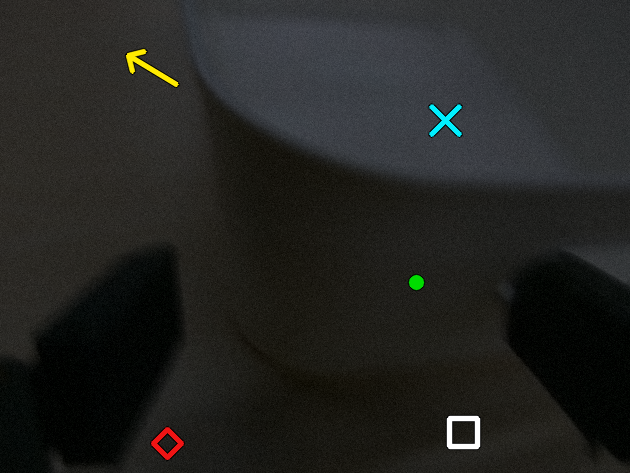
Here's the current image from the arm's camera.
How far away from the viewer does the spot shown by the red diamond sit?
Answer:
118mm
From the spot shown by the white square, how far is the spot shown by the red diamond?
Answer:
90mm
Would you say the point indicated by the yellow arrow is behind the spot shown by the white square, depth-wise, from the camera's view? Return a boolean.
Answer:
True
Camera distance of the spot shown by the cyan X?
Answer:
243mm
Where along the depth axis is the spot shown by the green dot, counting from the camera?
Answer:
85mm
